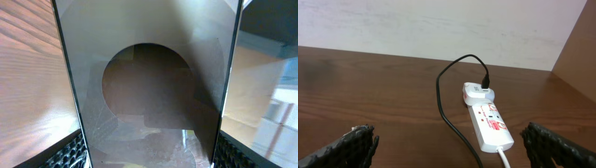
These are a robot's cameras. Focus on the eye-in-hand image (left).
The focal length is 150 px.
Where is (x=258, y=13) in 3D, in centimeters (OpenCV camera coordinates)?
(51.6, -33.7, 71.2)

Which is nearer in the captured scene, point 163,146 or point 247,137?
point 163,146

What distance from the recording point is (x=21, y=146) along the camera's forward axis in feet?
0.980

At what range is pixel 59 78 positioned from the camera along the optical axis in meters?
0.326

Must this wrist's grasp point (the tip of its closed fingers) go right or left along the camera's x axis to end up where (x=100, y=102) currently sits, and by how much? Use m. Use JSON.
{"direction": "left", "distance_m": 0.026}

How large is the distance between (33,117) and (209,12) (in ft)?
1.191

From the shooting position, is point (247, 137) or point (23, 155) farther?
point (247, 137)

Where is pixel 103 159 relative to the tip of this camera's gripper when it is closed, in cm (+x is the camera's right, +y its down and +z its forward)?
(-2.9, 1.4, 0.1)

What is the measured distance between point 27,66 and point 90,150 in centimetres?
23.8

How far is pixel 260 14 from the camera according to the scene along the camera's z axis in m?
0.719

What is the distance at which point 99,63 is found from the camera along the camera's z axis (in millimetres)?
73

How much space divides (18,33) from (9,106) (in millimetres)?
120

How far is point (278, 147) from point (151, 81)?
129.95 inches

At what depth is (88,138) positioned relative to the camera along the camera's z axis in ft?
0.290

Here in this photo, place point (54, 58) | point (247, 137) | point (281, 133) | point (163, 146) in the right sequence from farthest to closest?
point (281, 133) → point (247, 137) → point (54, 58) → point (163, 146)

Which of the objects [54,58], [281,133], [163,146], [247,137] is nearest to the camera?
[163,146]

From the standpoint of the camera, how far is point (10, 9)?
198 millimetres

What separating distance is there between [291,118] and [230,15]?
3.252 m

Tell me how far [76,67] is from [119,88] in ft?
0.074

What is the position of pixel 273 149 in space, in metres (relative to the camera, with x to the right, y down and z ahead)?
(2.020, 1.066, 2.444)

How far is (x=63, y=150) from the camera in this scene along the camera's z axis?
0.236 feet

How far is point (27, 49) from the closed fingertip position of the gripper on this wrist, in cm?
25.6

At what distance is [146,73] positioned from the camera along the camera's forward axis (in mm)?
74

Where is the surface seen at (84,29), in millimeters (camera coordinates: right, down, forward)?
(-29, -24, 67)

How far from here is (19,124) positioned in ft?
0.896

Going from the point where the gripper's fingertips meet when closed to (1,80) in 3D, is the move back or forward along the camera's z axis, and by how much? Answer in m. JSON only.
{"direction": "forward", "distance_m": 0.123}

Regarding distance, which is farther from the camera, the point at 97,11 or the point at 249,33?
the point at 249,33
